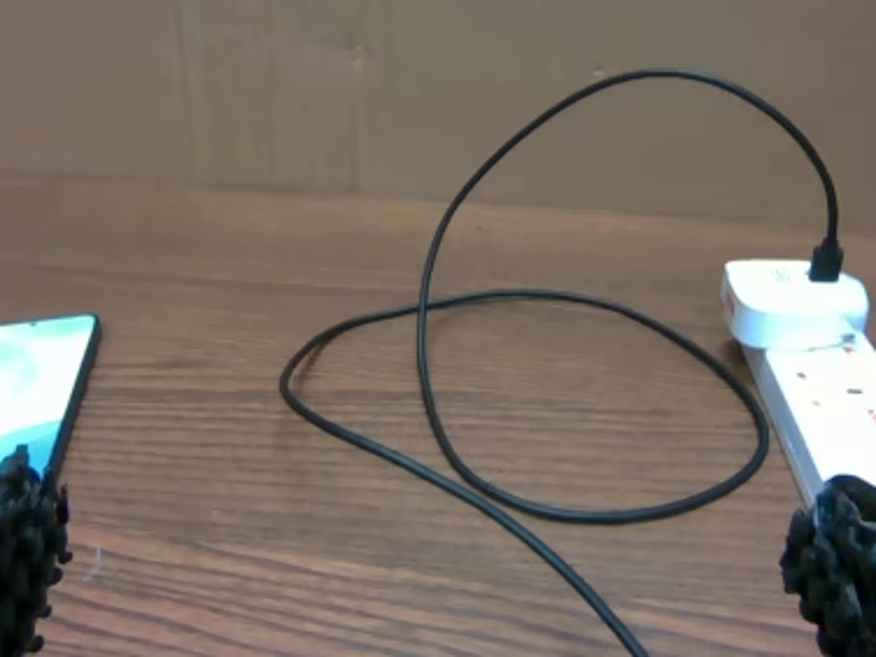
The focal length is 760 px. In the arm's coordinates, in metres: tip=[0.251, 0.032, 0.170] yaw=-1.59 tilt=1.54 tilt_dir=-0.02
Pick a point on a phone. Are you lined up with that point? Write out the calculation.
Phone: at (1, 404)
Spot straight below the gripper: below the image
Error right in the image ≈ -0.226 m
Error up in the image ≈ 0.230 m
Image right, in the arm's axes = (cos(yaw), sin(yaw)) = (cos(-1.59), sin(-1.59)) = (-0.019, -1.000)
Image up, in the arm's axes = (-sin(yaw), cos(yaw)) = (1.000, -0.019)
Move = error right · image right + error up · image up = -0.226 · (-0.019, -1.000) + 0.230 · (1.000, -0.019) = (0.234, 0.222) m
New position = tip + move = (0.251, 0.032) + (0.234, 0.222) = (0.485, 0.254) m
Length of the move = √(0.234² + 0.222²) = 0.323 m
Lined up (within 0.02 m)? 0.323 ≥ 0.02, so no
